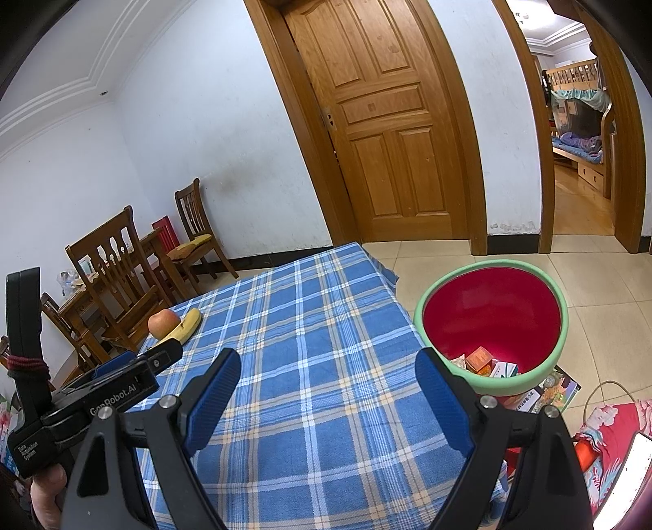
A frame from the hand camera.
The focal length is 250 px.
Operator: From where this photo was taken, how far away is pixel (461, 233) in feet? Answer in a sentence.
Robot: Measured from the camera, pixel (461, 233) is 4.8 ft away.
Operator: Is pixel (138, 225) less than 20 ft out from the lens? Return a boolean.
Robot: true
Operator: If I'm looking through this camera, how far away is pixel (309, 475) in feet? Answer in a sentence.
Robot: The depth of pixel (309, 475) is 0.6 ft.
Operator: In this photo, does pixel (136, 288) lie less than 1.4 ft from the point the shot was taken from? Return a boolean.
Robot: false
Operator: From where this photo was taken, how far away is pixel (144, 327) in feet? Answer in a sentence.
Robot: The picture puts pixel (144, 327) at a depth of 3.3 ft.
